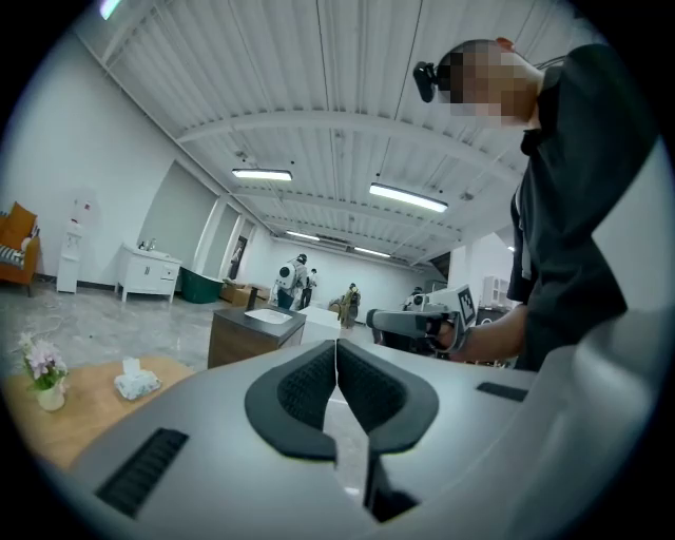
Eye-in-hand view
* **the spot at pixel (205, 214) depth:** 10.4 ft
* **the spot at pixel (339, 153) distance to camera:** 6.6 ft
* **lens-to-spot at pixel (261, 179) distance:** 10.1 ft
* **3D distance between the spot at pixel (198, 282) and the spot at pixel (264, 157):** 8.9 ft
